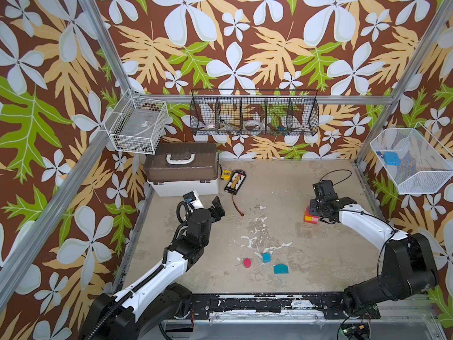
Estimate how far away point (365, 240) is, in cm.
92.4
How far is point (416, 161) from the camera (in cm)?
83.4
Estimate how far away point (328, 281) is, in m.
0.822
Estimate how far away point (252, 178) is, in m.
1.148
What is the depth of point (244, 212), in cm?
101.3
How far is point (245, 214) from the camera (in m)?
1.002
